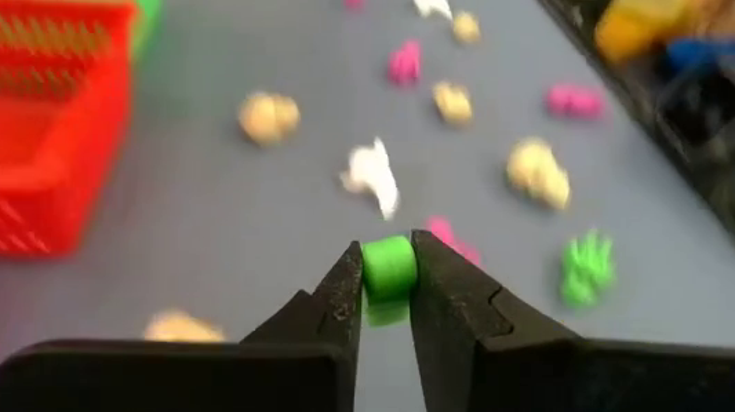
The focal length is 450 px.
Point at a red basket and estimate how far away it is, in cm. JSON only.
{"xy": [7, 72], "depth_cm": 21.3}
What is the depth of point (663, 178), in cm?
24.3
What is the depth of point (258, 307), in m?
0.166
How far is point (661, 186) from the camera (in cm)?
23.8
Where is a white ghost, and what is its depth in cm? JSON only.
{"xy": [368, 177], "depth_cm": 20.7}
